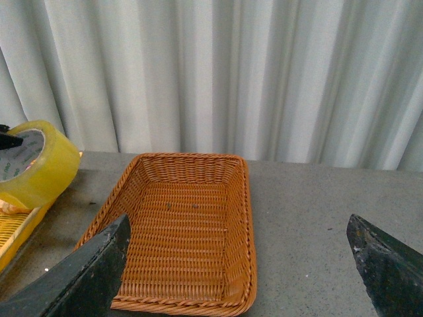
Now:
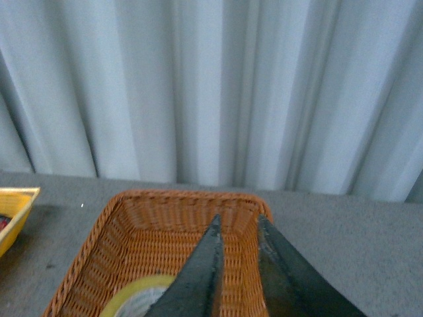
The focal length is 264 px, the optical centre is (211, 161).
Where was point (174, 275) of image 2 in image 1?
[179, 205]
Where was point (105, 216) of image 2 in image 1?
[131, 167]
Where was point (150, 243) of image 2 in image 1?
[161, 189]
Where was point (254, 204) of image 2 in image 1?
[236, 161]
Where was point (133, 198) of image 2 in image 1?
[149, 158]
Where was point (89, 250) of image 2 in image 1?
[122, 185]
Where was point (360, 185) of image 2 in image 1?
[323, 156]
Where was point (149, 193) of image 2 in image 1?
[161, 155]
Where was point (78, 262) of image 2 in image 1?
[116, 190]
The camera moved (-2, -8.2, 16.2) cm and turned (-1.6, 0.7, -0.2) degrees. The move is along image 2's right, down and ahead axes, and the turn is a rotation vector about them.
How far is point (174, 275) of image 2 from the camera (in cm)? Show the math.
Match in image 1: (179, 205)
Lens distortion: small
With the camera's turn undone = (179, 205) rotated by (1.6, -0.7, 0.2) degrees = (176, 197)
Disparity in y = 197 - 275 = -78 px
Pixels from centre = 197 - 161 = 36 px
Depth = (focal length * move down - pixels from centre * move ahead) / disparity = (264 * (-8.2) - 36 * 16.2) / (-78) = (-2164.8 - 583.2) / (-78) = -2748 / (-78) = 35.2 cm
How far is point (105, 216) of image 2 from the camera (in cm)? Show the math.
Match in image 1: (131, 167)
Lens distortion: small
With the camera's turn undone = (131, 167) rotated by (1.6, -0.7, 0.2) degrees = (127, 159)
Disparity in y = 159 - 216 = -57 px
Pixels from centre = 159 - 161 = -2 px
Depth = (focal length * move down - pixels from centre * move ahead) / disparity = (264 * (-8.2) - (-2) * 16.2) / (-57) = (-2164.8 - (-32.4)) / (-57) = -2132.4 / (-57) = 37.4 cm
